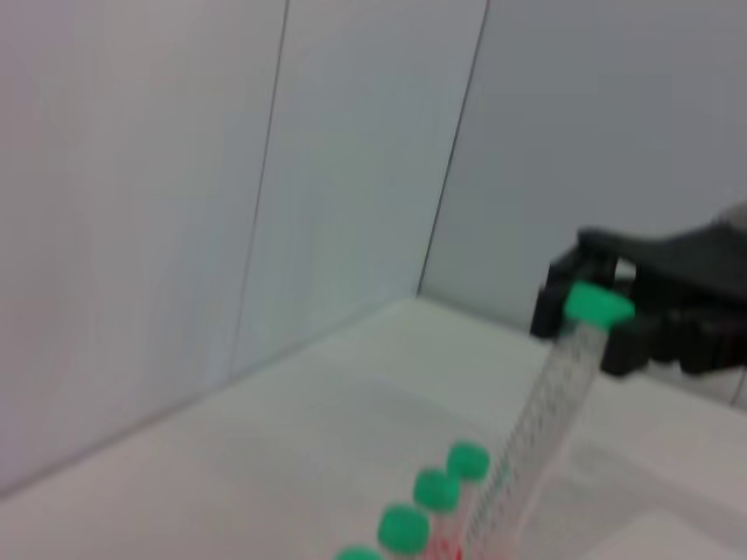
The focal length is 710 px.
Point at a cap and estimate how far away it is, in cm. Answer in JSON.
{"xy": [403, 527], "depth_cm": 28.7}
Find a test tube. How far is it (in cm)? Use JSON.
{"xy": [437, 489], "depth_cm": 31.8}
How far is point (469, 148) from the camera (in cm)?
83.2
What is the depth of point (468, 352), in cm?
76.4
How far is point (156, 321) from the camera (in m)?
0.488
